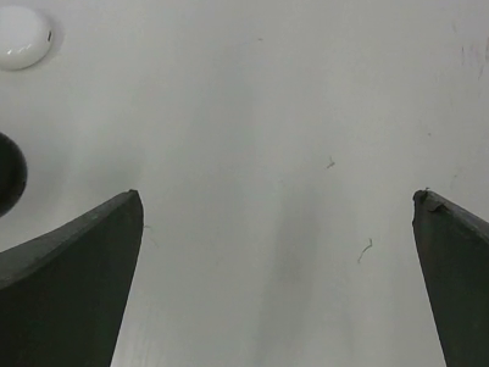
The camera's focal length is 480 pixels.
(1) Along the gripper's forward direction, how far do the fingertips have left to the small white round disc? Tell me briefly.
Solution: 17.9 centimeters more.
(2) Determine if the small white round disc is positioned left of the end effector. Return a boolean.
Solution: True
